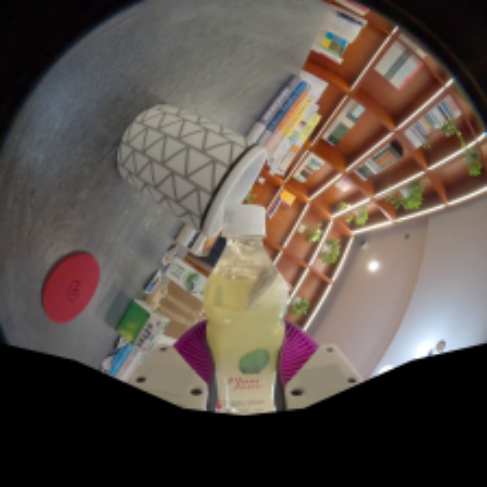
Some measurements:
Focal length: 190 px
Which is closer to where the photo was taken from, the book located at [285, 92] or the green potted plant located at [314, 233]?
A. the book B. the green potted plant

A

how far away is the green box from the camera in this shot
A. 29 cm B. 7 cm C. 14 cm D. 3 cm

A

